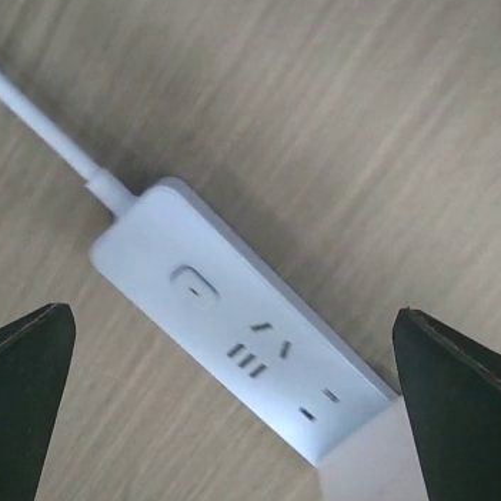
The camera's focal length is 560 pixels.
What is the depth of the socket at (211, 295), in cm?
22.7
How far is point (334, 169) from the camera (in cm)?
22.5
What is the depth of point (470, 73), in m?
0.213
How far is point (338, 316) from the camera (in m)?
0.244
